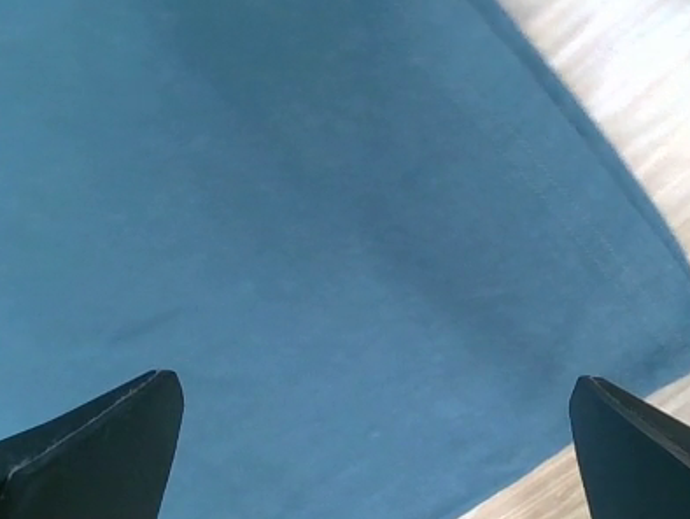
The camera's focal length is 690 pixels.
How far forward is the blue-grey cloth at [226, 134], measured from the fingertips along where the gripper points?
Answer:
4.0 inches
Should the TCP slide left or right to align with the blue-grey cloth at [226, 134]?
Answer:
Left
